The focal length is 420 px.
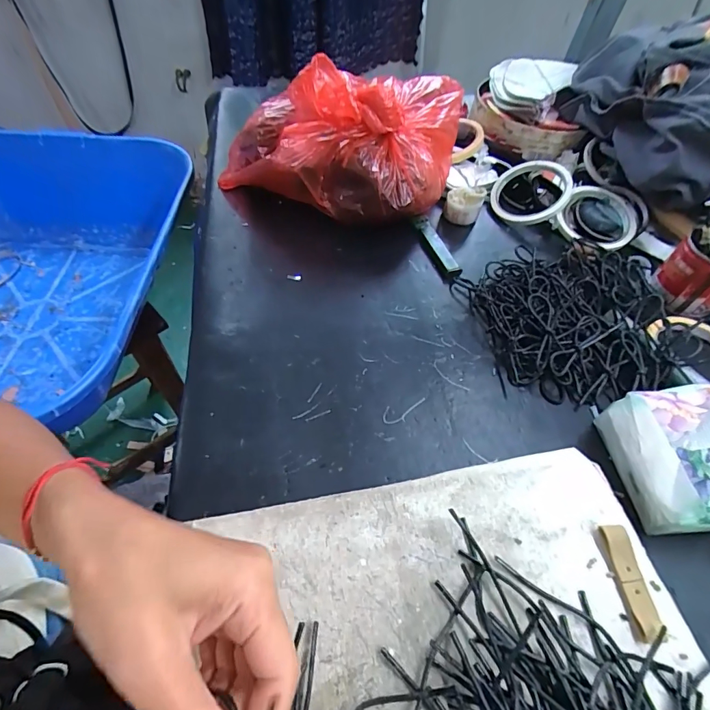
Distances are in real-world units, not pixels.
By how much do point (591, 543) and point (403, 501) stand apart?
0.401 ft

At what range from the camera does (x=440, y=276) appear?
1.479 feet

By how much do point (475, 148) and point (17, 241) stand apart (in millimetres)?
855

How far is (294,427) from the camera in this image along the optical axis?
0.335m

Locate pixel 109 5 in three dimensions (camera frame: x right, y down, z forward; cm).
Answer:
(-72.9, -103.7, 115.5)

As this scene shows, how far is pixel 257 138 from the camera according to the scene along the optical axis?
0.438m

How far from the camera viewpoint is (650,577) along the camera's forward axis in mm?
273

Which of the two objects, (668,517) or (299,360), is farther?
(299,360)

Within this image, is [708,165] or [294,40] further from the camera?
[294,40]

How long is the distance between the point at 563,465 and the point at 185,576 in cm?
26.4

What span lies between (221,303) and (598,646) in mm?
373

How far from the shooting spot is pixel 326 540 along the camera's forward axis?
268 millimetres

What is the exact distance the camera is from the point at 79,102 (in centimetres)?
133.0

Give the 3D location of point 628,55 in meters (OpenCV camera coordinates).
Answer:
(0.359, -0.395, 0.540)

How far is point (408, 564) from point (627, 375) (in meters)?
0.264

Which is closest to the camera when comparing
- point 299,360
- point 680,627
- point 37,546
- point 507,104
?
point 37,546

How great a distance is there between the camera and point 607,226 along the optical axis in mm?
506

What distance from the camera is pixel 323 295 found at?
42.4cm

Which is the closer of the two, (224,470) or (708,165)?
(224,470)

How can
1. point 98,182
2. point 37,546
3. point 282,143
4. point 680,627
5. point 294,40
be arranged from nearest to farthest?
point 37,546, point 680,627, point 282,143, point 98,182, point 294,40

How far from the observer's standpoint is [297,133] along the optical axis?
0.417m

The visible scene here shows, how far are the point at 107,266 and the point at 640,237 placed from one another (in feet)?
2.789

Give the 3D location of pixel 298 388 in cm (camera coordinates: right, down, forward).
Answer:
(-4.9, 2.7, 35.5)
